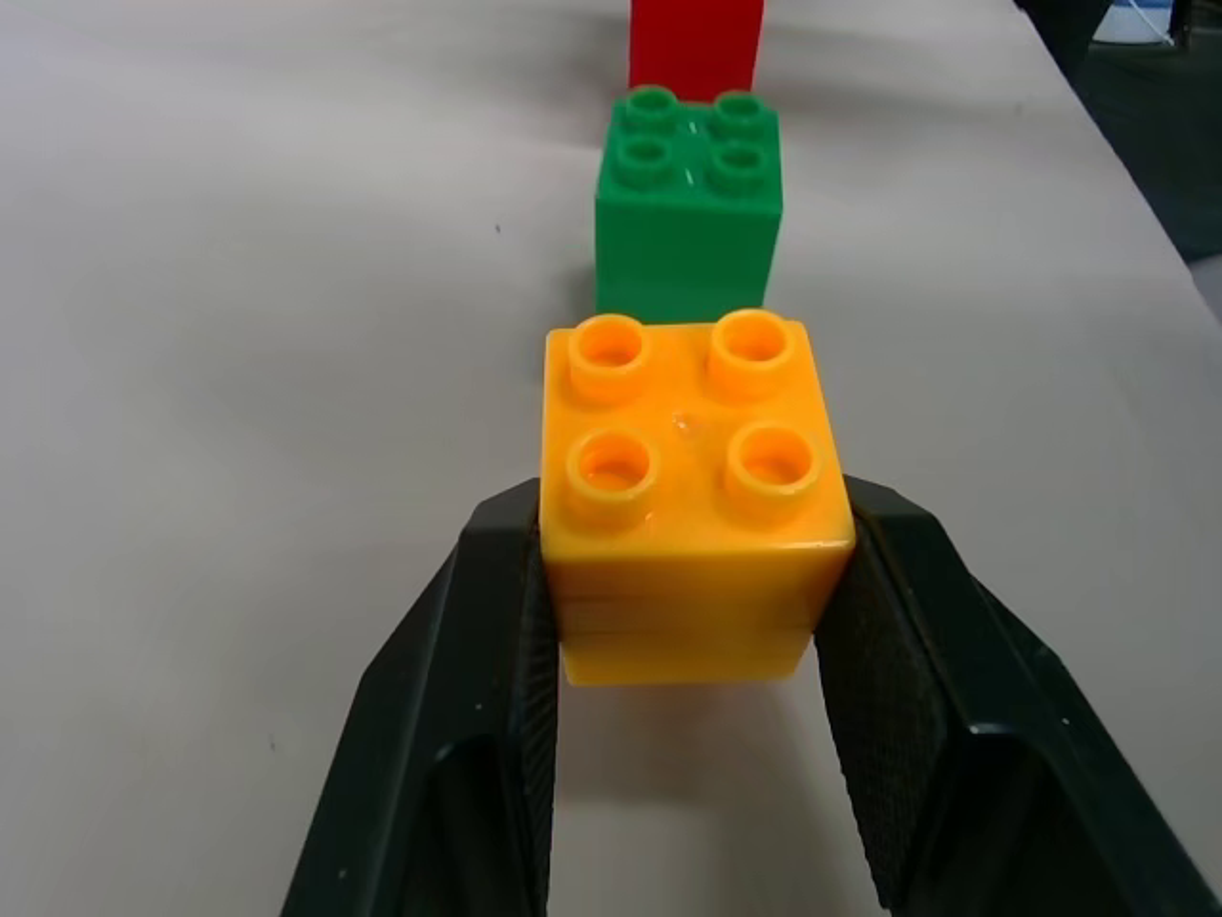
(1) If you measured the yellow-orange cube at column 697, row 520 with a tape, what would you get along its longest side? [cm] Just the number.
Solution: 4.6
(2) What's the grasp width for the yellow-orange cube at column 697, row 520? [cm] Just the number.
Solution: 3.2
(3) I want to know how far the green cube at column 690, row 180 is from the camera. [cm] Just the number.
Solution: 13.1
